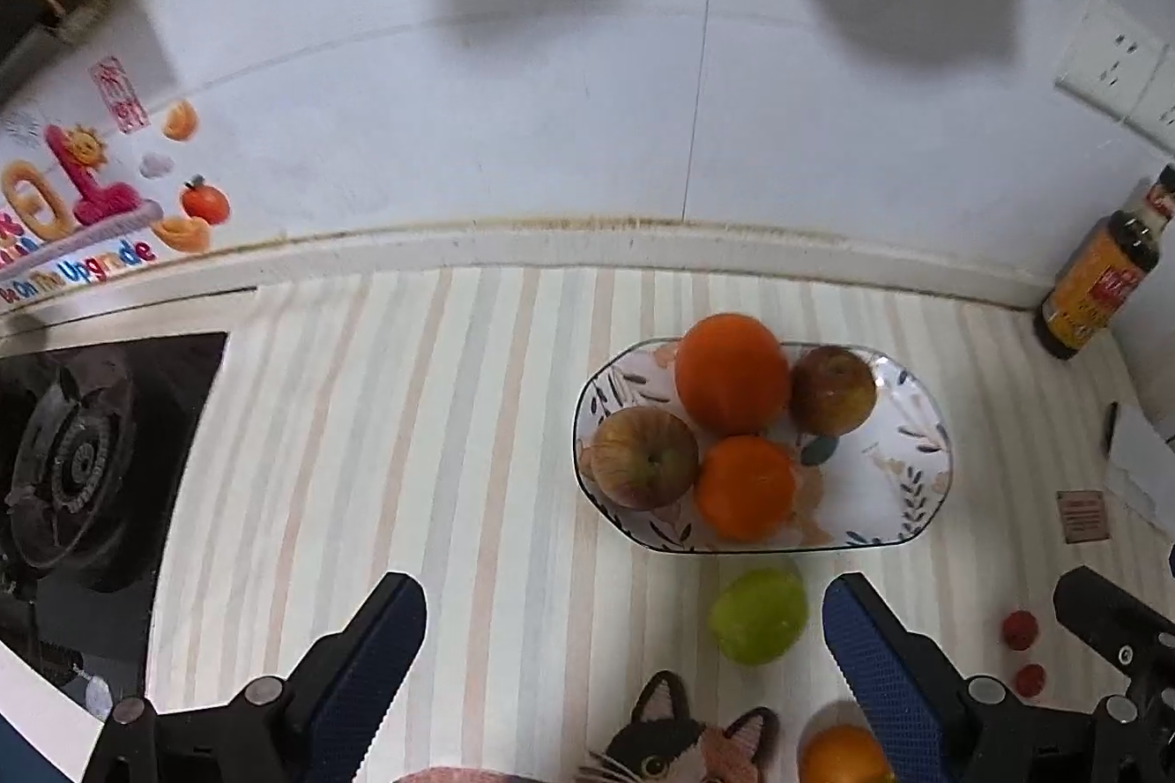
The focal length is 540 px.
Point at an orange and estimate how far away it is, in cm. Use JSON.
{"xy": [732, 369], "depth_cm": 32.3}
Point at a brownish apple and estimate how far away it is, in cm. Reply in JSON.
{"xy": [644, 457], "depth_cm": 30.3}
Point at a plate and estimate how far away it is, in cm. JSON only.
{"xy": [874, 485], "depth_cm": 36.0}
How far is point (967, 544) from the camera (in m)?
0.347
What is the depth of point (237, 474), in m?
0.365
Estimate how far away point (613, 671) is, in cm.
31.4
